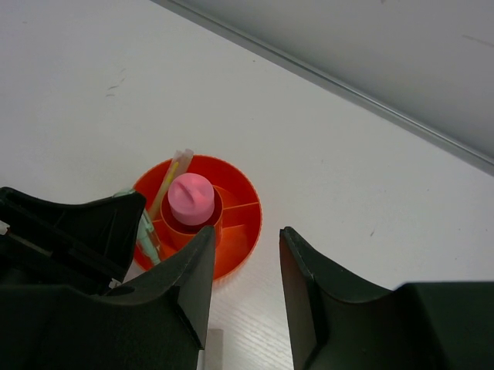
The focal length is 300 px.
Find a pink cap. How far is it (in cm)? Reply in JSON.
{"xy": [191, 193], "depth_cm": 26.5}
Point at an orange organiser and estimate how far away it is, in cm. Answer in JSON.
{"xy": [235, 219], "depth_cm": 36.4}
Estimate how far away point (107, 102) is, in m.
0.487
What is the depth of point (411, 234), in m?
0.447
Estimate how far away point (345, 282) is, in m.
0.078
